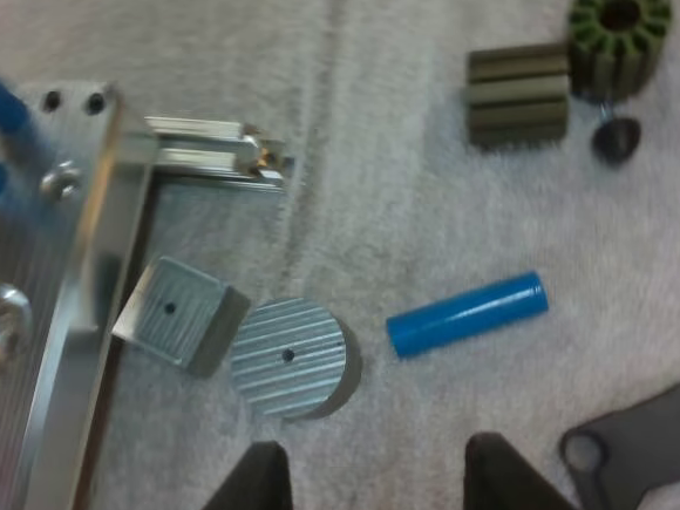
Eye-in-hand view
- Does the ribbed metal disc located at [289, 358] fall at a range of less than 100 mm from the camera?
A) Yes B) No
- B)
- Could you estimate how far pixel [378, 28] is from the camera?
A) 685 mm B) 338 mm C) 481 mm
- B)
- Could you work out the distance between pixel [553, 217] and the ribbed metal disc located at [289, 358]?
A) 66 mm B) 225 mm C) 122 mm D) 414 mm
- C)
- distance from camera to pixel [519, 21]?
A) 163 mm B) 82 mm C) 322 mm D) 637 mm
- C)
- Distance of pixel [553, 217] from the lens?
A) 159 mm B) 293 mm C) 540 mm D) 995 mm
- B)
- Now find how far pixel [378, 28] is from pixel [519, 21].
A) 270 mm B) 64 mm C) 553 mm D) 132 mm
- B)
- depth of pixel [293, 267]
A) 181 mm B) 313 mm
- B)
